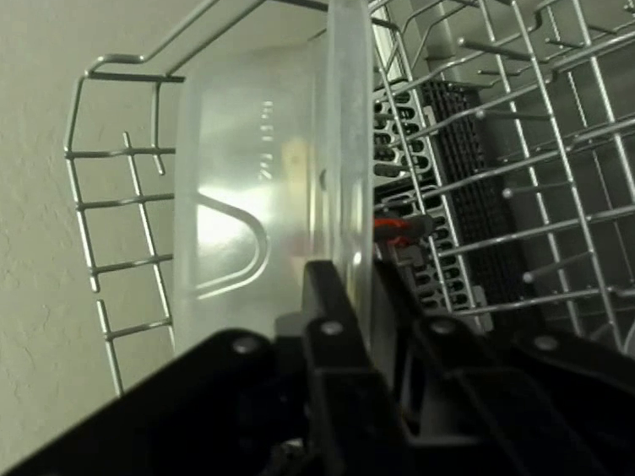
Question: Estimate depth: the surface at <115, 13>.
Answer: 53.4 centimetres

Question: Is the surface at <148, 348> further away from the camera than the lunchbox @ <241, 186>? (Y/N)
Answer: Y

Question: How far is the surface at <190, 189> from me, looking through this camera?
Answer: 19.3 centimetres

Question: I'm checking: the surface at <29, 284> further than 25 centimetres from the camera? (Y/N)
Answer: Y

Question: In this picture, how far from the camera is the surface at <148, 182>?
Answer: 50.0 centimetres

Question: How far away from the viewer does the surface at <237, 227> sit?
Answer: 18.7 centimetres

